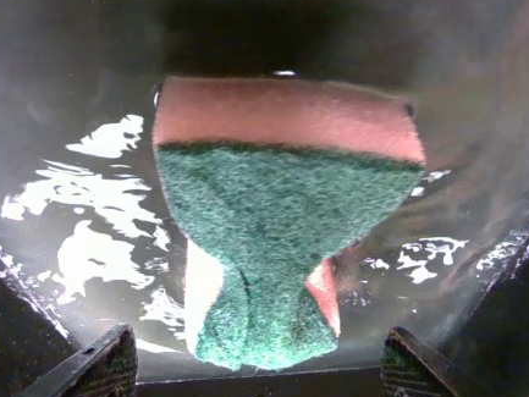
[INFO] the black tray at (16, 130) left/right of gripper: left
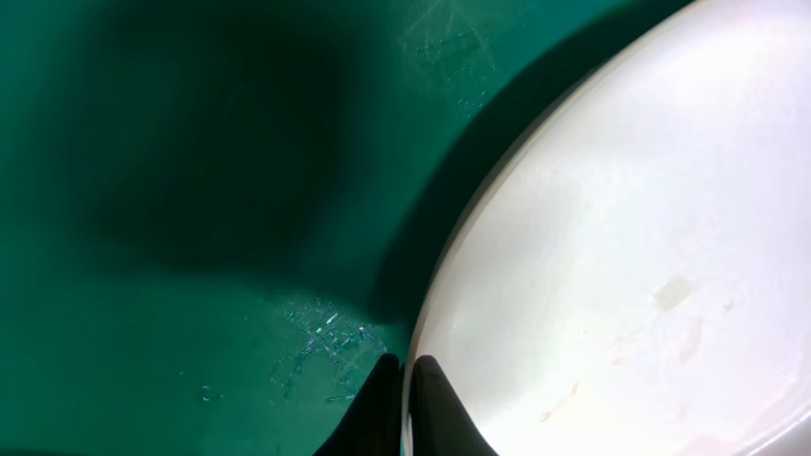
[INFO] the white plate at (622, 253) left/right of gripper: right
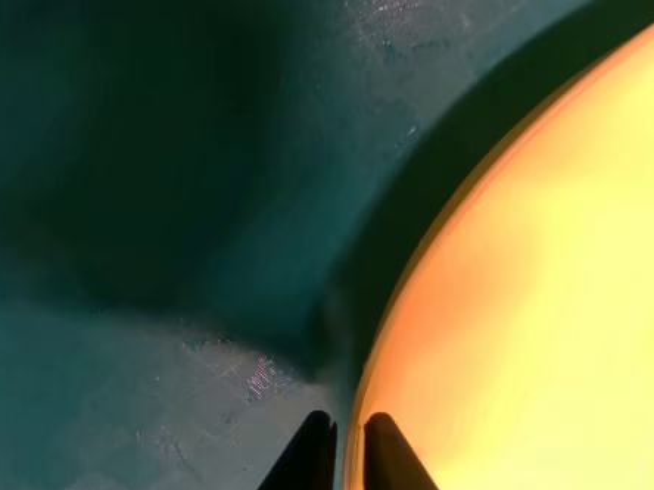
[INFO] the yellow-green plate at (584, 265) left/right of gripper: right
